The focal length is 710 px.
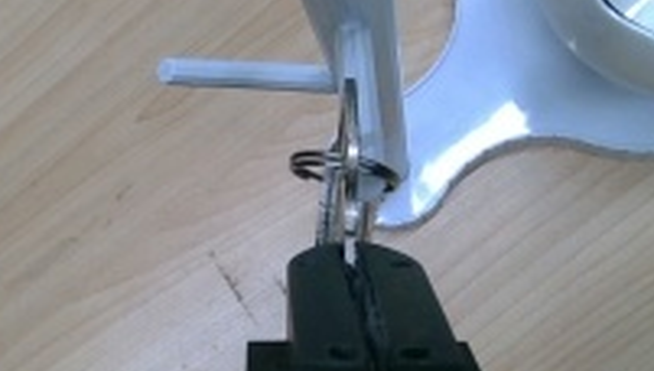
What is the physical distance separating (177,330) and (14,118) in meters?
0.147

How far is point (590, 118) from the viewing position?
0.327 meters

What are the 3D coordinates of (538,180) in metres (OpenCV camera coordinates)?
(0.097, -0.001, 0.337)

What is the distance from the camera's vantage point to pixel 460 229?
337mm

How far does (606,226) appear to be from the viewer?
0.329 meters

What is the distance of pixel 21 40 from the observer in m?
0.384

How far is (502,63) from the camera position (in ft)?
1.105

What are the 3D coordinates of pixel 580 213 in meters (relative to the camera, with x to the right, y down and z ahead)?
(0.115, 0.013, 0.332)

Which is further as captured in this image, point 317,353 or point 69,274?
point 69,274

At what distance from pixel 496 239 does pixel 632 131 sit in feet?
0.243

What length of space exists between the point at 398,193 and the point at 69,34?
197mm

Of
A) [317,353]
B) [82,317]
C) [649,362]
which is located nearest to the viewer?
[317,353]

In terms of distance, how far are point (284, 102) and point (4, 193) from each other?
158 mm

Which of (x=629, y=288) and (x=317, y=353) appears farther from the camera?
(x=629, y=288)

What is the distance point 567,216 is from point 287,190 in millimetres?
131

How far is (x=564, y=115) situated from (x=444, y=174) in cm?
5.8

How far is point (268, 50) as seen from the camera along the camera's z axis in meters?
0.365

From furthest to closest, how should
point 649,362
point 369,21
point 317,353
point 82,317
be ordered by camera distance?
point 82,317 → point 649,362 → point 369,21 → point 317,353

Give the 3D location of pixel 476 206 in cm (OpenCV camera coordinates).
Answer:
(6.9, 1.1, 33.8)

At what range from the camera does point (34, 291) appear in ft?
1.172

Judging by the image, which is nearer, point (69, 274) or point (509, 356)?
point (509, 356)

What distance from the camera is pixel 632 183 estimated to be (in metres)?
0.331

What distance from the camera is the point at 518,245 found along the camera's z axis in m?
0.332
